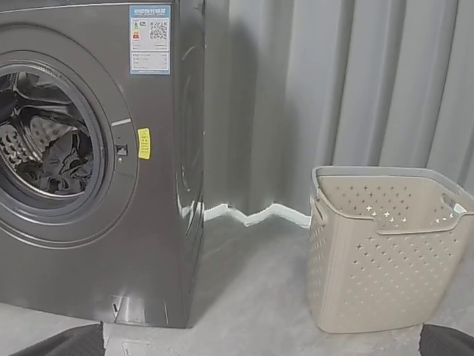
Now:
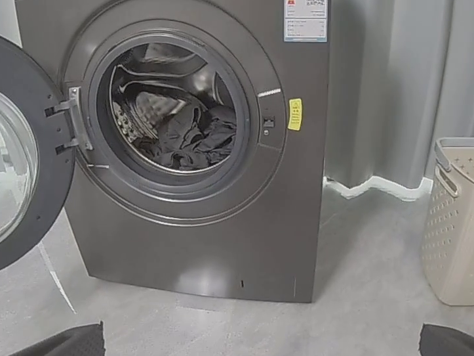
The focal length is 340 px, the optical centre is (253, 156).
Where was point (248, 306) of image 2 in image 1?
[122, 330]
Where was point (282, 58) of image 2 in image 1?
[129, 90]
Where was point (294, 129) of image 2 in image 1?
[144, 157]
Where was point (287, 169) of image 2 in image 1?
[142, 196]
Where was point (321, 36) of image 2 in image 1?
[164, 69]
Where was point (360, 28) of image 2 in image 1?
[253, 58]
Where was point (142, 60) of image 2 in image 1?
[32, 86]
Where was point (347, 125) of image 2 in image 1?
[243, 152]
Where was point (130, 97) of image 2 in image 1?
[24, 121]
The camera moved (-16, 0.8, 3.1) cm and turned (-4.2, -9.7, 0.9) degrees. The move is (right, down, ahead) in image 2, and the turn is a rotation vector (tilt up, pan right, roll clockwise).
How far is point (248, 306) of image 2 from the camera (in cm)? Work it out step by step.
In image 1: (122, 330)
Lens distortion: too large to triangulate
Estimated depth ≈ 78.1 cm
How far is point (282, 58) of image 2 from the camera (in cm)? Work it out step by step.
In image 1: (129, 90)
Lens distortion: too large to triangulate
Estimated depth ≈ 53.0 cm
